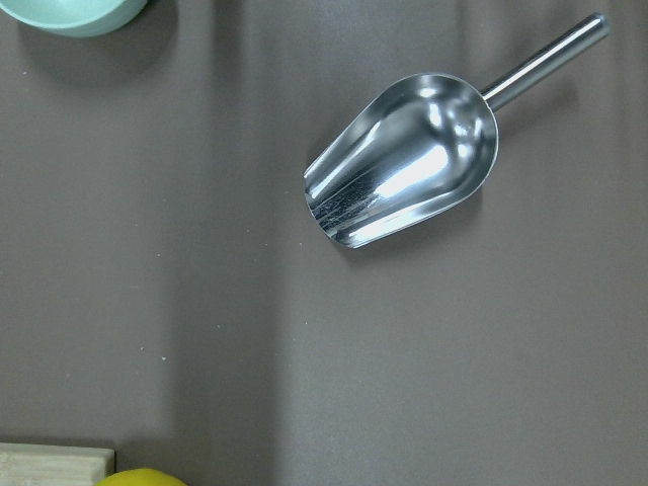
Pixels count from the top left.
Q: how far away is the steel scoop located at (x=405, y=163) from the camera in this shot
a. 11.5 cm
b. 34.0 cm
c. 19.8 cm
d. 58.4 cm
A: b
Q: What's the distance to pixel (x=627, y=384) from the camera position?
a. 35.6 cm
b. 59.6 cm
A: a
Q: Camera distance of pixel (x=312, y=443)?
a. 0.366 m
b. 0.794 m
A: a
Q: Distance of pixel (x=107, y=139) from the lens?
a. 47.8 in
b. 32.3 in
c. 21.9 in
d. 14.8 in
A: d
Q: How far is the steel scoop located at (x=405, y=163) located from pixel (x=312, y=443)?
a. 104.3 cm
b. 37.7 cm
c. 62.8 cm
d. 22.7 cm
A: d
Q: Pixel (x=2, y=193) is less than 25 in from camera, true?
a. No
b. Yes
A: b
